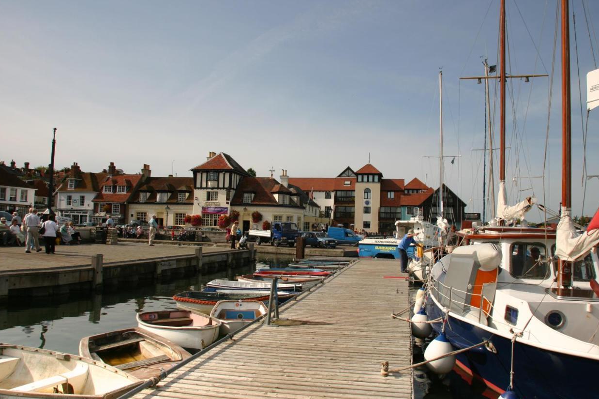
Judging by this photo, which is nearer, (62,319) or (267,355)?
(267,355)

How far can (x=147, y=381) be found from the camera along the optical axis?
627 centimetres

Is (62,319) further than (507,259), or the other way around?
(62,319)

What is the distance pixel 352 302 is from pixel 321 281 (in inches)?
172

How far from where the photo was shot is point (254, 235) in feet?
149

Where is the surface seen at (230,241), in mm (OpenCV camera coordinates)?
(-6717, 4061, 43117)

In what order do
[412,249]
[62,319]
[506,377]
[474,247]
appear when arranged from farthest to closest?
[412,249] → [62,319] → [474,247] → [506,377]

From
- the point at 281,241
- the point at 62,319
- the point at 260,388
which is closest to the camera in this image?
the point at 260,388

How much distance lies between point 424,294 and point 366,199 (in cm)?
6278

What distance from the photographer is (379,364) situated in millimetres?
7540

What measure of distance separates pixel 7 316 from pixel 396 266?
18.1 meters

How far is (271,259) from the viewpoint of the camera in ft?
125

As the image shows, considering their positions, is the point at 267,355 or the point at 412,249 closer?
the point at 267,355

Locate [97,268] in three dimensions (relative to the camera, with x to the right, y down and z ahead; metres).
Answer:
(-8.31, 2.86, 18.28)

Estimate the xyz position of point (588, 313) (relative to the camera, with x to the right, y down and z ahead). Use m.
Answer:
(5.19, 2.05, 7.91)

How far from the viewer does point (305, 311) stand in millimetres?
11974

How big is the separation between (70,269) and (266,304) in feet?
28.9

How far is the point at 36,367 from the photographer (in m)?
7.95

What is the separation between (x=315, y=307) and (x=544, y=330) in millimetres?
6354

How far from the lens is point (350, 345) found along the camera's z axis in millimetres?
8718

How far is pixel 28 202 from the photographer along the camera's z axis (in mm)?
62507

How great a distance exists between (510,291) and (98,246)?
28.3m

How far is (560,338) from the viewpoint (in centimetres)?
707
